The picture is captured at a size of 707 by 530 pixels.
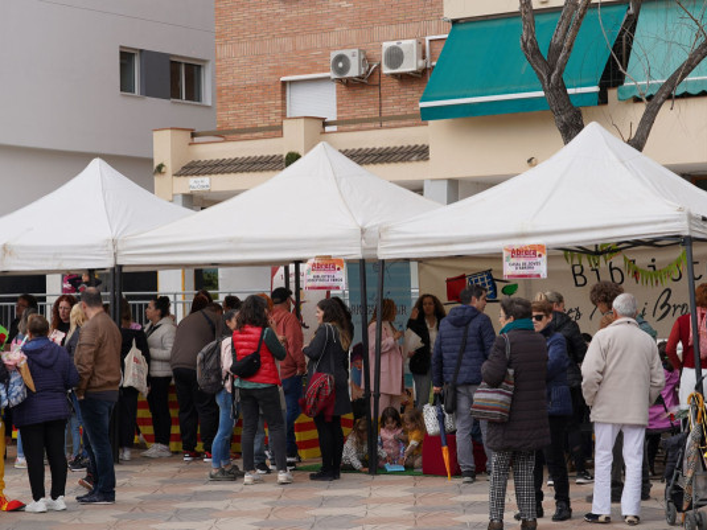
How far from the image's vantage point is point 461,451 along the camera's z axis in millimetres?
12446

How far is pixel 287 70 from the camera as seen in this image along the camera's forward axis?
27.6 metres

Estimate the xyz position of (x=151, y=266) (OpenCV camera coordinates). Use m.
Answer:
(-2.41, 0.02, 15.63)

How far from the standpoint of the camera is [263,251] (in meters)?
13.3

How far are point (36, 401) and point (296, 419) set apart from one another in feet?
12.8

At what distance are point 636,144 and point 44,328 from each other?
7472mm

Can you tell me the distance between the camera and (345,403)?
12617mm

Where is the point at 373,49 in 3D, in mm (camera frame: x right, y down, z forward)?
(399, -4337, 26457)

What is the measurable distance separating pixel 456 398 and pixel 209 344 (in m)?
2.77

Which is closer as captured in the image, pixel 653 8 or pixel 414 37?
pixel 653 8

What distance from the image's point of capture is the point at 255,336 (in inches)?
480

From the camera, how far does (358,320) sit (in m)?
20.4

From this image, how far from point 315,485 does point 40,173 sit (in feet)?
67.2

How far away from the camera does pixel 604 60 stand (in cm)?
2061

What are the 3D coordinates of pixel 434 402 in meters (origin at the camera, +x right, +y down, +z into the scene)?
(0.78, 1.33, 12.70)

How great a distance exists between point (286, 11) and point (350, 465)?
15.8 m

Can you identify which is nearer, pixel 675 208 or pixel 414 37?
pixel 675 208

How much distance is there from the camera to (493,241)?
1174 centimetres

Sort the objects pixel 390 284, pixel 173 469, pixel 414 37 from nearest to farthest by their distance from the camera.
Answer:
pixel 173 469, pixel 390 284, pixel 414 37

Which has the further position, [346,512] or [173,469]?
[173,469]

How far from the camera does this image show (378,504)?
11385 millimetres

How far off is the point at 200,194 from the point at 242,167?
149 cm

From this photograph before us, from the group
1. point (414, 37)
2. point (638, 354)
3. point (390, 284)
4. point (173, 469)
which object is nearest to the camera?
point (638, 354)
